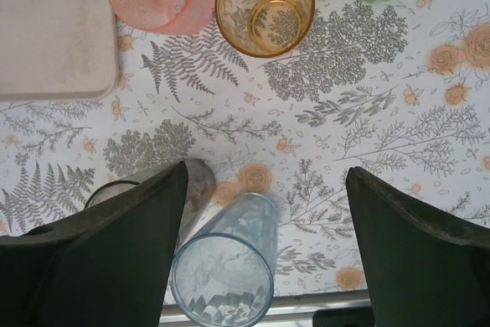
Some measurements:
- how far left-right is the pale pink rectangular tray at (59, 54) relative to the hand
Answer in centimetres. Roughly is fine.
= left: 25
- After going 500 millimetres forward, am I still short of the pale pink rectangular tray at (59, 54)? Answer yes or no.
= No
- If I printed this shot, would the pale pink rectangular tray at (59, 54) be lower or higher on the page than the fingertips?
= Higher
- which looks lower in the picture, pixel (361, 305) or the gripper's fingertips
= Pixel (361, 305)
